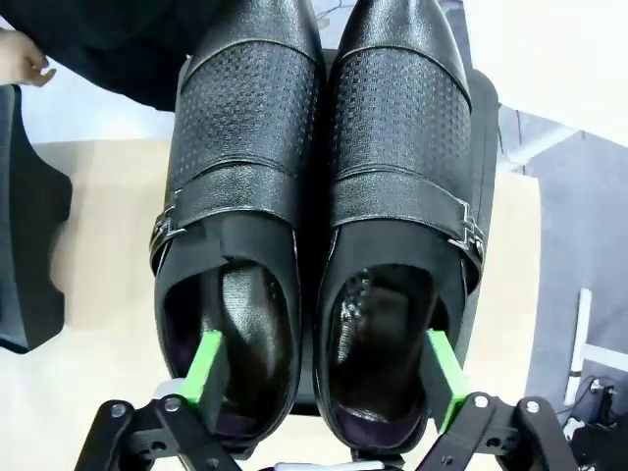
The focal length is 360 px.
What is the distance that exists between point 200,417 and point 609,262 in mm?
1598

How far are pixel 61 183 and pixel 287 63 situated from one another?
0.292m

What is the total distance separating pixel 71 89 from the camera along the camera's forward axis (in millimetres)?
1149

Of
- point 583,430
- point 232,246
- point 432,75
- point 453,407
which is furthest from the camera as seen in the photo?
point 583,430

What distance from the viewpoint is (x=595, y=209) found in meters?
1.111

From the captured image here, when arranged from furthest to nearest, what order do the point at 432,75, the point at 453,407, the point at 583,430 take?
the point at 583,430 > the point at 432,75 > the point at 453,407

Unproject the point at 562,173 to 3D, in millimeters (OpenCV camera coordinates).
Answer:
(959, -267, 1122)

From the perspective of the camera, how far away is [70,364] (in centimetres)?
30.1

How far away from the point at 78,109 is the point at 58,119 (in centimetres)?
11.5

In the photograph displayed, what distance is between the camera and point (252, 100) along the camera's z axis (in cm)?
14.1

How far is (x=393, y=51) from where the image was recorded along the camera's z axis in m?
0.147

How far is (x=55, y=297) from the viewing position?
0.971ft

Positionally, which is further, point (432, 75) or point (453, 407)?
point (432, 75)

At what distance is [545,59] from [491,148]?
265 millimetres

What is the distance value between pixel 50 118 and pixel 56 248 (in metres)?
1.296

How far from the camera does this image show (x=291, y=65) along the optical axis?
14.9cm

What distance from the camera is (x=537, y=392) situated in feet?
3.524

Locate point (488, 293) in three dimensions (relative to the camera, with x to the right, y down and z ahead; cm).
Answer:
(16.4, 4.9, 30.7)

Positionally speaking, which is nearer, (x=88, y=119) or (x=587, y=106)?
(x=587, y=106)

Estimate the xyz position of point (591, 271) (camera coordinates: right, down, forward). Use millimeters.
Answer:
(1087, 114, 1095)

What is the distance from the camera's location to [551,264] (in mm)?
1102

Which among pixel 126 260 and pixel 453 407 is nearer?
pixel 453 407

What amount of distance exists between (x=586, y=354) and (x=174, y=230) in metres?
1.459
